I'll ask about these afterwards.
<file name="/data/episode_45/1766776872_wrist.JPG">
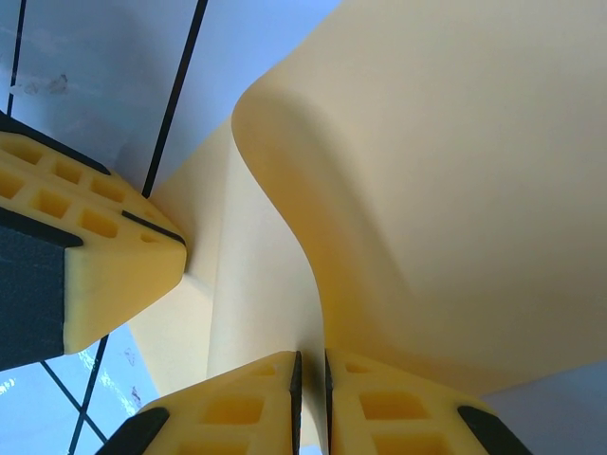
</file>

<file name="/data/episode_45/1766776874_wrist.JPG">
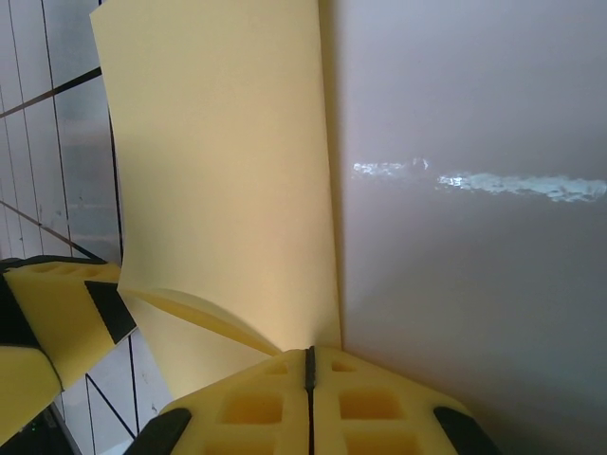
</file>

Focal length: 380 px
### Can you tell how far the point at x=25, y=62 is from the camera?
283 millimetres

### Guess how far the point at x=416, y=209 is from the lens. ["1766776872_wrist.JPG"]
87 millimetres

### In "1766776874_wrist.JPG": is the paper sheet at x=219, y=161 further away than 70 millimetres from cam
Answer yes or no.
yes

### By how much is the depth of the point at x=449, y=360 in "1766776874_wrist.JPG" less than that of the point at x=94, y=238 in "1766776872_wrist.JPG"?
22 millimetres

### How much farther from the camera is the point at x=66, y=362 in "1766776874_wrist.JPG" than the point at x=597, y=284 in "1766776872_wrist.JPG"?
88 millimetres

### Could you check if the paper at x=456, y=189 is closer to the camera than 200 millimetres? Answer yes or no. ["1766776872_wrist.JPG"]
yes

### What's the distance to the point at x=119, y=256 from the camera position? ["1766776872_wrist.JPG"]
96 millimetres

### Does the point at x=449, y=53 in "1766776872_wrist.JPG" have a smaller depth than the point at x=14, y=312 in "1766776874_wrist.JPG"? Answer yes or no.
yes

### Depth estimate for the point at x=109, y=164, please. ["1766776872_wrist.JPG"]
141 millimetres

